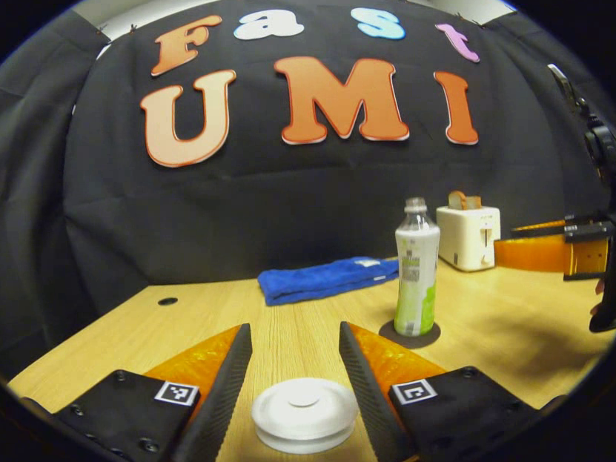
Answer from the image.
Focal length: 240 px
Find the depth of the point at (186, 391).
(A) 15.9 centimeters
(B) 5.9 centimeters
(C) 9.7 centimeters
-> B
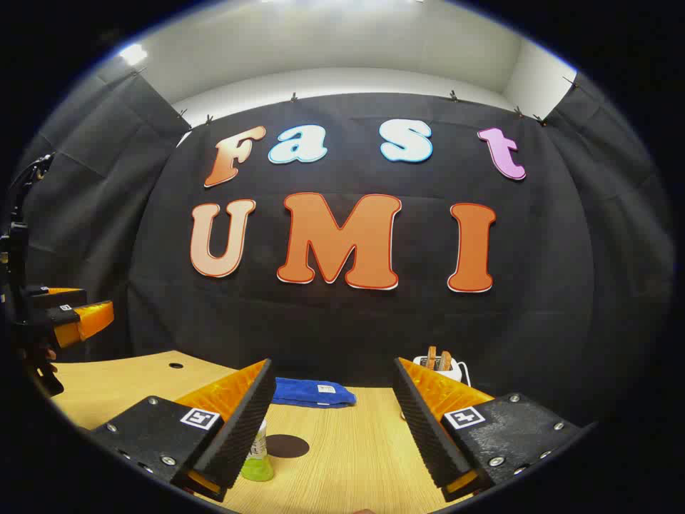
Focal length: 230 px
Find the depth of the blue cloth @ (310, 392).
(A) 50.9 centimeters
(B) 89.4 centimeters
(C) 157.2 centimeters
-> A
